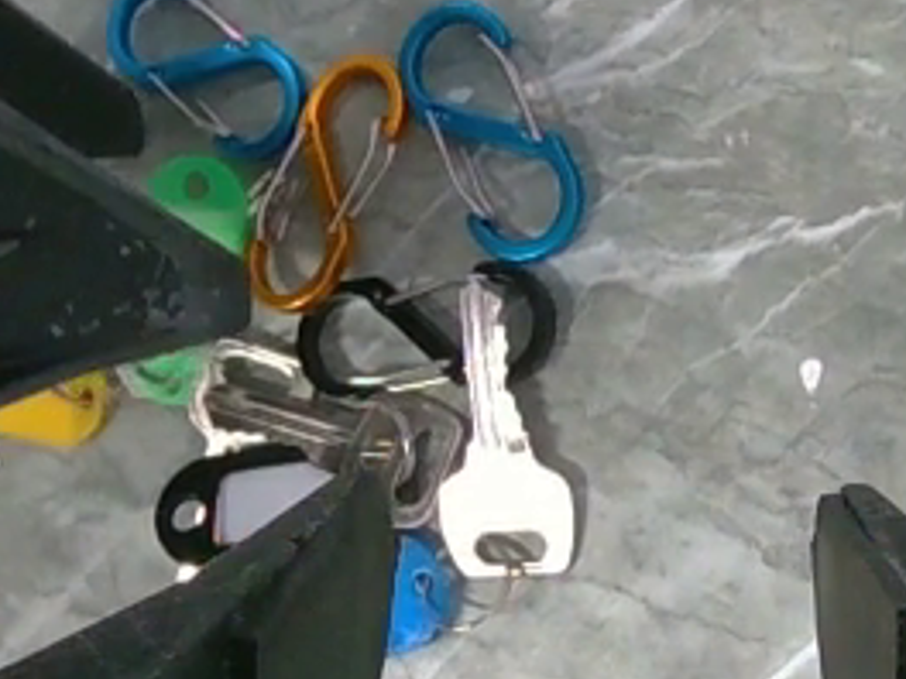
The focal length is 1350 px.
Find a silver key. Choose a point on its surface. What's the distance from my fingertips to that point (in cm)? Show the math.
Where the fingertips would meet: pixel (625, 493), depth ≈ 14.9 cm
Silver key: pixel (502, 505), depth ≈ 23.9 cm
Ahead = object depth − fingertip depth = 23.9 − 14.9 = 9.0 cm
Right of the fingertips ≈ -2.4 cm
Down from the fingertips ≈ 1.2 cm
Total distance = √(ahead² + right² + down²) = √(9.0² + (-2.4)² + 1.2²) = 9.4 cm
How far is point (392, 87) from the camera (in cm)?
25.2
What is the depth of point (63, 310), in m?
0.193
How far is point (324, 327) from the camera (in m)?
0.255
